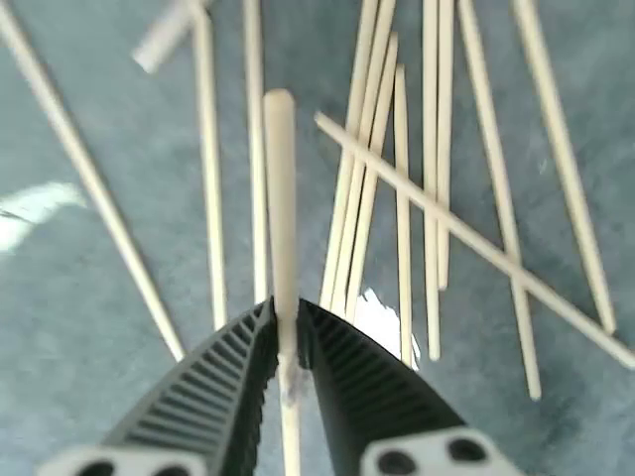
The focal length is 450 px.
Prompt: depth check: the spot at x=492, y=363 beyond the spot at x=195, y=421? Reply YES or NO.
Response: YES.

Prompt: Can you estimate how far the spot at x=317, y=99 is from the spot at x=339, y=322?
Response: Roughly 105 mm.

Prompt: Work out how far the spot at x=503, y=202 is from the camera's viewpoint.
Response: Roughly 205 mm.

